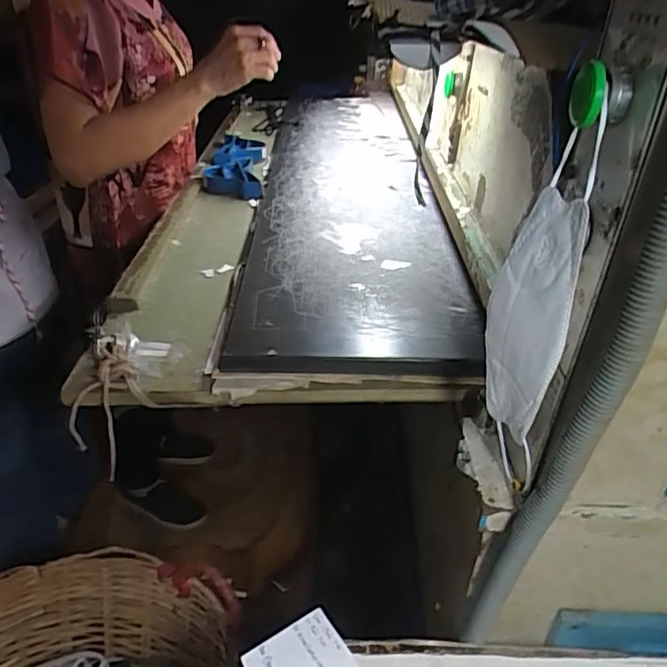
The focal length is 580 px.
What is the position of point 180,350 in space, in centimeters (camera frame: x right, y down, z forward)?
(-17.0, 1.8, 64.9)

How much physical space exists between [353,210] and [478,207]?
0.924ft

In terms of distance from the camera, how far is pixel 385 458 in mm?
1657

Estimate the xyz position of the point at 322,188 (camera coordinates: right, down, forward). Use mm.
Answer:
(-22, -274, 1098)

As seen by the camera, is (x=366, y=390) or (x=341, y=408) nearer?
(x=366, y=390)

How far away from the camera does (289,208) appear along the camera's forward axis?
975mm

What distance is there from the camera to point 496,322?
45.4cm

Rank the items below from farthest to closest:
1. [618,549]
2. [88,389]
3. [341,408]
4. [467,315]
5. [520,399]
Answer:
[341,408]
[467,315]
[88,389]
[618,549]
[520,399]

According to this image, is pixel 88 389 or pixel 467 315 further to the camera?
pixel 467 315

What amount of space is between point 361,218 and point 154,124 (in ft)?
1.153

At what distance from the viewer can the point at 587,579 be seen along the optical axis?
0.554m

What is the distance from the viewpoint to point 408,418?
5.188ft

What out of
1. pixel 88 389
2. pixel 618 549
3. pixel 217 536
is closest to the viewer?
pixel 618 549

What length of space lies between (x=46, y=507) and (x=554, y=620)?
1362mm

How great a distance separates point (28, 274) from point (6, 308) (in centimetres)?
7.0

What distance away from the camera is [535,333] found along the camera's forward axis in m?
0.425

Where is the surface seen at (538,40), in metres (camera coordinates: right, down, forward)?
(0.215, -0.306, 0.609)

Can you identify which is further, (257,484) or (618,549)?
(257,484)

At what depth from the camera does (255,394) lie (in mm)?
589

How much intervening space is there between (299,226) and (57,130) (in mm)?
353

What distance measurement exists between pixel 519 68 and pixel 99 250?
726mm

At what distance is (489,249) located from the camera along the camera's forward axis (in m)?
0.655

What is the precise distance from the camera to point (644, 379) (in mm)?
422
